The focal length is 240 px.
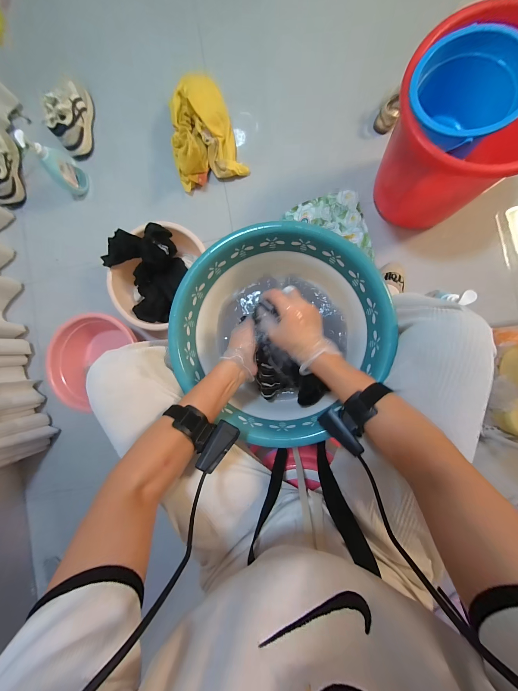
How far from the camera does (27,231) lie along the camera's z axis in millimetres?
936

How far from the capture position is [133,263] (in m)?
0.810

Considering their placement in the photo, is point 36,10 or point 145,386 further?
point 36,10

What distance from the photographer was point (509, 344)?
616 millimetres

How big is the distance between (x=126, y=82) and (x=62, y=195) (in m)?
0.989

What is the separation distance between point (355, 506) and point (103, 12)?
7.401 ft

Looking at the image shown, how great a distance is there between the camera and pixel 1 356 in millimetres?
831

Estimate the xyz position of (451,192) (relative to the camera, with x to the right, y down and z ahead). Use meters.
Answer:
(0.474, -0.377, 0.585)

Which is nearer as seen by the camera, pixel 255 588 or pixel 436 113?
pixel 255 588

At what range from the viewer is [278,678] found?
0.155 metres

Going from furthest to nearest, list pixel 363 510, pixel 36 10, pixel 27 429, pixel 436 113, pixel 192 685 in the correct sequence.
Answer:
pixel 36 10, pixel 27 429, pixel 436 113, pixel 363 510, pixel 192 685

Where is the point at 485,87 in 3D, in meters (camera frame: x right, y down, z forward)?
(0.475, -0.542, 0.500)

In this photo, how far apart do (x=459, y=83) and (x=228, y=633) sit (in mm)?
993

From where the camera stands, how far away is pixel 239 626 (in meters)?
0.177

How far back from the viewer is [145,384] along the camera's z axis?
0.347m

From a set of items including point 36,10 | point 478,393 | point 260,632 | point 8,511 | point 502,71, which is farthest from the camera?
point 36,10

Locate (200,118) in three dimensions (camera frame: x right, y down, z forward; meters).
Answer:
(-0.190, -0.734, 0.769)

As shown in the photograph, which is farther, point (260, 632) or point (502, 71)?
point (502, 71)

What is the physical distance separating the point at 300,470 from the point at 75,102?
1394 mm

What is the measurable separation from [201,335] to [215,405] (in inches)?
6.84

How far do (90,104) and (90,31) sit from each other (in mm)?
704

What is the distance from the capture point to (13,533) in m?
0.900

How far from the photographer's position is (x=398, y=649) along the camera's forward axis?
16.4 cm
